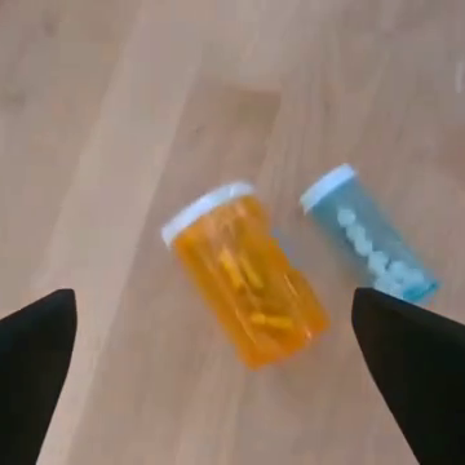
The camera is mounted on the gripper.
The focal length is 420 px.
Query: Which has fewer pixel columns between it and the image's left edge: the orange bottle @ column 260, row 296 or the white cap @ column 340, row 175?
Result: The orange bottle.
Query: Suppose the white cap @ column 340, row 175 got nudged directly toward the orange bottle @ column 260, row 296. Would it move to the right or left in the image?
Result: Left.
